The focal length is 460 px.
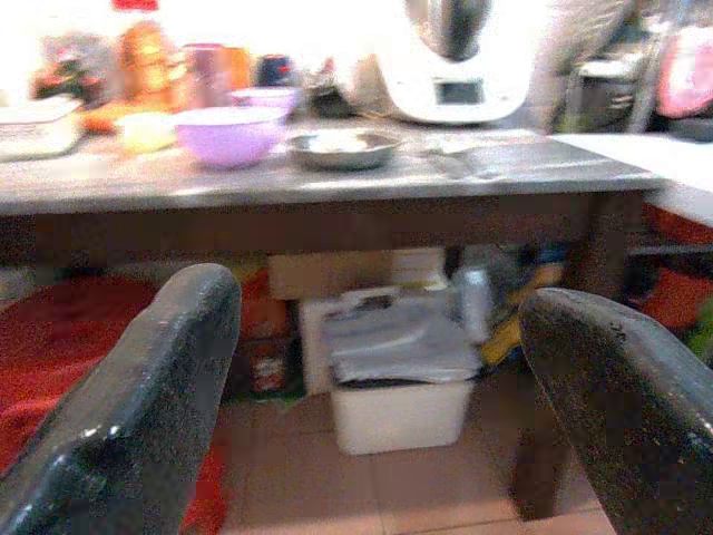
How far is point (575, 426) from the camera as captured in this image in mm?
84

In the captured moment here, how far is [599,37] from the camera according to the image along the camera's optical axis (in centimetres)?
97.3

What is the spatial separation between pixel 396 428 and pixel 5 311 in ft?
2.616

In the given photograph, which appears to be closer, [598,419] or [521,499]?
[598,419]

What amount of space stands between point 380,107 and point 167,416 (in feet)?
3.563

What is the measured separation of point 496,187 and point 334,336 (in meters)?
0.586

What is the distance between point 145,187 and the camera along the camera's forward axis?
0.521 metres

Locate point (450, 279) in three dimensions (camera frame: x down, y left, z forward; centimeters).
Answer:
(3.9, -24.8, 124.9)

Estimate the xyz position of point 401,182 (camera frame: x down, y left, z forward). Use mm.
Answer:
(-98, -49, 538)

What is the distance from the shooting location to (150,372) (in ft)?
0.204

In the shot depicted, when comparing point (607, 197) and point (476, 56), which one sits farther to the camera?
point (476, 56)

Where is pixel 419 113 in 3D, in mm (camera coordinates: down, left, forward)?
(-294, -114, 877)

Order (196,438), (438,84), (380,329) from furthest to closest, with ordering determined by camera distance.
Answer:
(380,329) > (438,84) > (196,438)

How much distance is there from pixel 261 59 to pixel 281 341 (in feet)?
2.225

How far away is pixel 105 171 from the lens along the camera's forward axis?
1.952ft

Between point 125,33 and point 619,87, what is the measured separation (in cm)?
103.0

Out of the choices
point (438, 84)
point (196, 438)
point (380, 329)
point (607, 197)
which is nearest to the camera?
point (196, 438)

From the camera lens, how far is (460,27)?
873mm

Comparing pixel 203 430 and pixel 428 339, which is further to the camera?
pixel 428 339

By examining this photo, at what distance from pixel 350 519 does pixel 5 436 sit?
24.20 inches

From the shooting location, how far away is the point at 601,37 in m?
0.972

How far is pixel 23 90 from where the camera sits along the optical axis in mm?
1038

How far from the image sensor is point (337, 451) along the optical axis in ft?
3.467
